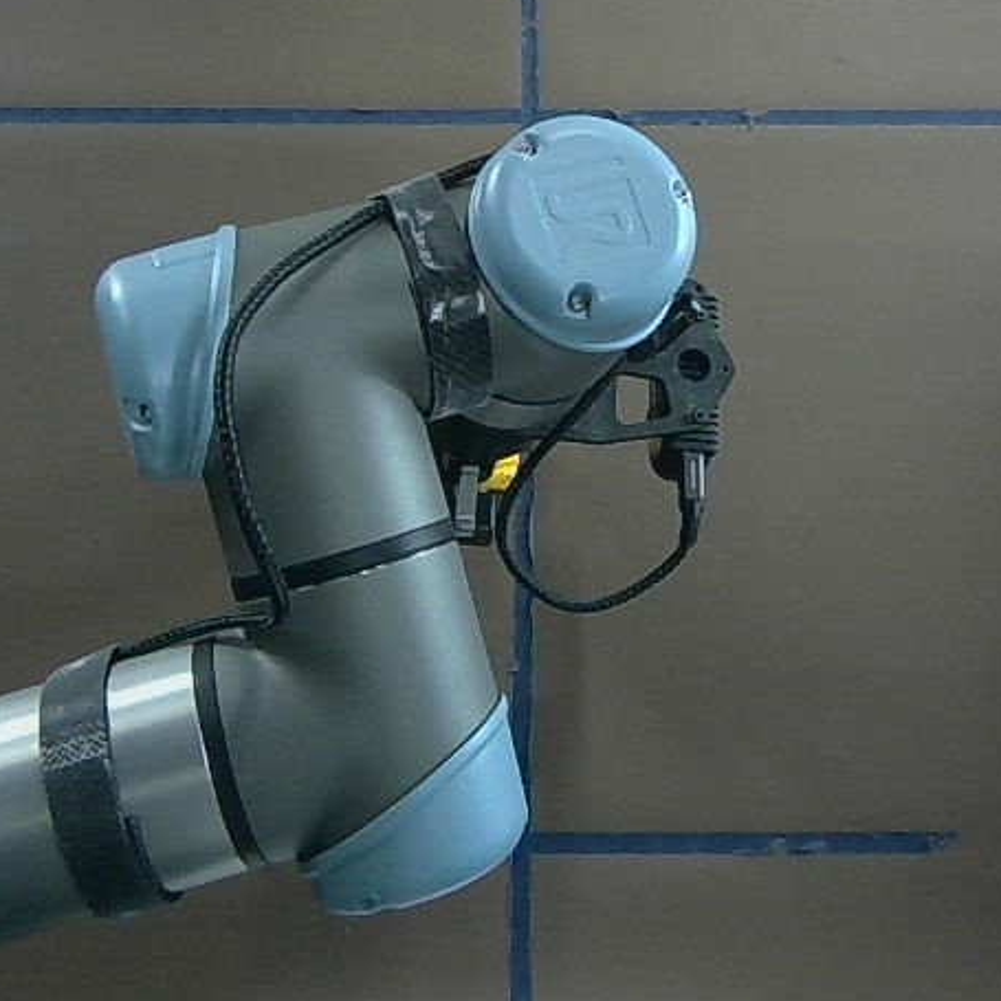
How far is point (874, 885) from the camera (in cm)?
75.5
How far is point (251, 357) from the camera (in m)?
0.478
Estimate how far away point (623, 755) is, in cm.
77.2
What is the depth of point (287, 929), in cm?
74.1
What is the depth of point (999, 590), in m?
0.801
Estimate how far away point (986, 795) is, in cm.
76.6
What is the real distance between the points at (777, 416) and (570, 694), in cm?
18.5
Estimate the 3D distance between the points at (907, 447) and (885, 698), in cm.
13.3
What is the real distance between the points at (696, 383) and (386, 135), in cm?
31.2
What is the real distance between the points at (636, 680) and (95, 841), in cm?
37.1
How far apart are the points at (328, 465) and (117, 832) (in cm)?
12.6
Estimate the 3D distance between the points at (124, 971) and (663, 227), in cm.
48.2
